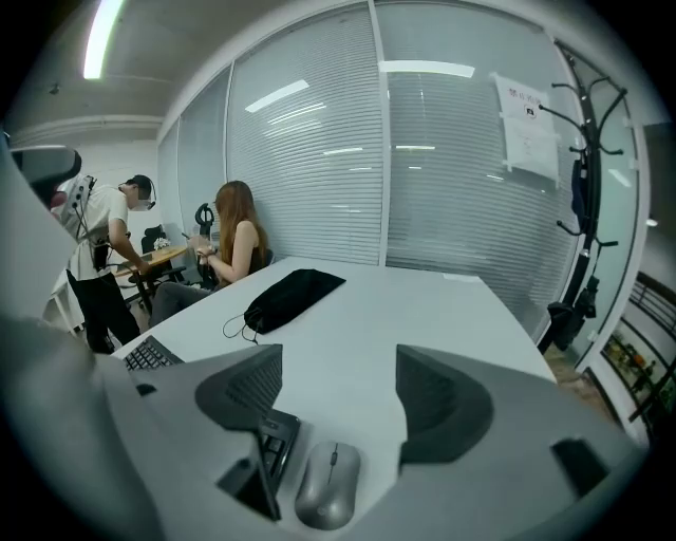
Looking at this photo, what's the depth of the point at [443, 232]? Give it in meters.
About 0.589 meters.
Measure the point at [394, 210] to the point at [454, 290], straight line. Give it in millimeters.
About 395 millimeters.
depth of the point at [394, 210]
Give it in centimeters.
About 63.4 centimeters.
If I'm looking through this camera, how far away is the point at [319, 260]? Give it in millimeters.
About 825 millimeters.
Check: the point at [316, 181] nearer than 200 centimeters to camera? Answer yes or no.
Yes.
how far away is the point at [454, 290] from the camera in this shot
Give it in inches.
About 19.1 inches.
